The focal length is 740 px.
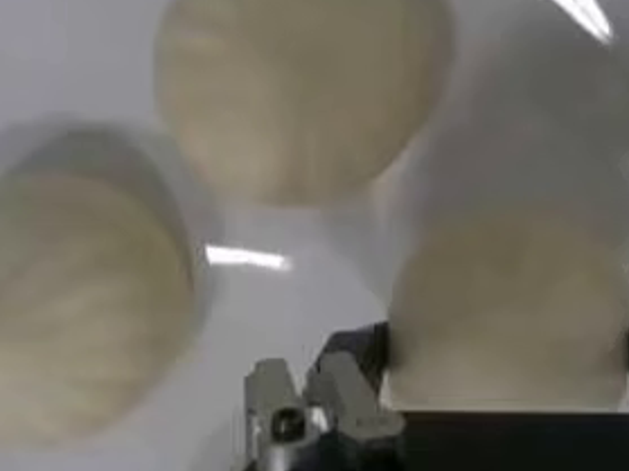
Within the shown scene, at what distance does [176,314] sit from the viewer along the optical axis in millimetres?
256

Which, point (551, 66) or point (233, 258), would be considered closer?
point (551, 66)

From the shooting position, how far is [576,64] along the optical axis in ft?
0.741

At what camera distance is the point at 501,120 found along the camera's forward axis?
0.236 m

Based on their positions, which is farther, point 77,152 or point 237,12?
point 77,152

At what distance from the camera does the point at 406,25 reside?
227mm

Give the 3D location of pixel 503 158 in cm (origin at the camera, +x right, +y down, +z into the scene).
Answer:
(6.3, -2.5, 23.9)

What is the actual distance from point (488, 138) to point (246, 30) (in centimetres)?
8.4

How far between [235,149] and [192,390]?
8.5 centimetres

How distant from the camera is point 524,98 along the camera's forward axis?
23.3 centimetres

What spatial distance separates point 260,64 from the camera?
0.230 m

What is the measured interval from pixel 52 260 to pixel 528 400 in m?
0.149

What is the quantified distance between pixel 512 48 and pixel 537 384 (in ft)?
0.349

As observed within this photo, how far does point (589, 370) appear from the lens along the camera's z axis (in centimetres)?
21.8

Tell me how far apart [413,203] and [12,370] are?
13.0cm

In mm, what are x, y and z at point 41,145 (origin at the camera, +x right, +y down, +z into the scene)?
(-85, -30, 258)

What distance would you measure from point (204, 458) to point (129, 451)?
0.081 ft

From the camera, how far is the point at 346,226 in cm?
25.0

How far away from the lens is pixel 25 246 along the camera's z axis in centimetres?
24.3

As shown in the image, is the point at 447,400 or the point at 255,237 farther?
the point at 255,237

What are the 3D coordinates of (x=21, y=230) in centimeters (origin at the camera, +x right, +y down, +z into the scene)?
(-8.5, -0.2, 24.4)
